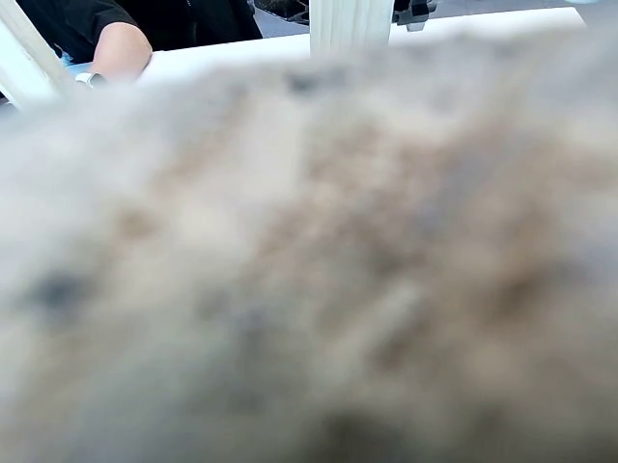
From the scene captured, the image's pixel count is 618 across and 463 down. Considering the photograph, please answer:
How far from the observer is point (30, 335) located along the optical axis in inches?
3.17

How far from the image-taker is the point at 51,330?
81 millimetres

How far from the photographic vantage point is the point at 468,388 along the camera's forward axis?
65mm

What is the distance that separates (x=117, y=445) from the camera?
0.241 ft

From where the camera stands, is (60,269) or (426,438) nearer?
(426,438)

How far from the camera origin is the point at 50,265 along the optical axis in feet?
0.315

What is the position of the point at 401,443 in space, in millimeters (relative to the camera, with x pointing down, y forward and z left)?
(40, 60, -17)

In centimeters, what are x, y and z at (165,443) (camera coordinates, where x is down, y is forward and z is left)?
(4.9, 7.4, 3.9)

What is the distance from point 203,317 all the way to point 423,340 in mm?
55

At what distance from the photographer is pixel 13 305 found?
0.088 m

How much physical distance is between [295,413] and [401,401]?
23 millimetres

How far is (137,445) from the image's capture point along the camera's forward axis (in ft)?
0.247

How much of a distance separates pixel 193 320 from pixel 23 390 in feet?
0.161

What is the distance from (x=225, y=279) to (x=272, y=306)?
17 mm

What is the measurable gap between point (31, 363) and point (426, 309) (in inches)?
4.13

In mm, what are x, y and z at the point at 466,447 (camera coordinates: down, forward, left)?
(40, 59, -30)

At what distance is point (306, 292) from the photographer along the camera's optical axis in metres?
0.077

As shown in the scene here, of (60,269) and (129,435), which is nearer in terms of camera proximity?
(129,435)

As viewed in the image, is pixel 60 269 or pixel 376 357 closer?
pixel 376 357

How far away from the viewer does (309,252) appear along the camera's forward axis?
0.281 ft

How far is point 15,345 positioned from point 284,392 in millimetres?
77
